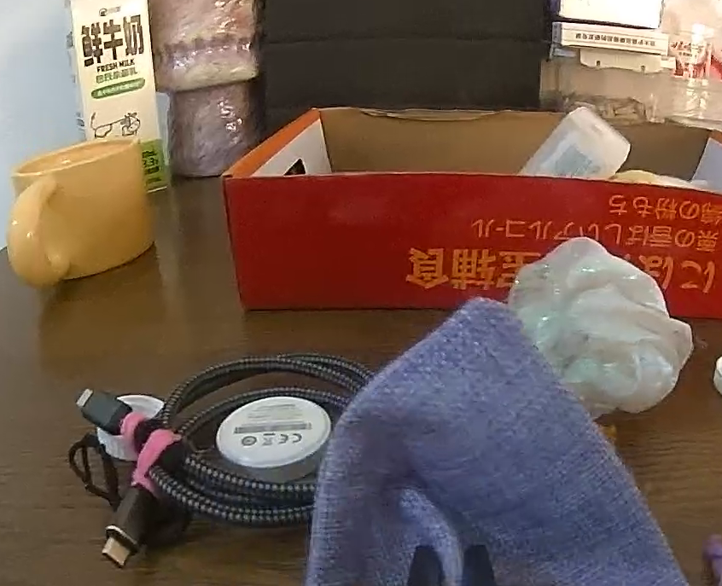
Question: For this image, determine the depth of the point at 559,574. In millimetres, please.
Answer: Around 135 millimetres.

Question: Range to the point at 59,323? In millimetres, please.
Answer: Approximately 342 millimetres.

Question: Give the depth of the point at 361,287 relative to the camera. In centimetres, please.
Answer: Approximately 31.5 centimetres.

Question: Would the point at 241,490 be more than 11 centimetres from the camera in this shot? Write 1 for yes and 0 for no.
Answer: 1

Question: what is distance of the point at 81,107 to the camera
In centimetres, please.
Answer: I'd say 53.6 centimetres.

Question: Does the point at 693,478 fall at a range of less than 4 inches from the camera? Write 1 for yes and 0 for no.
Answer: 0

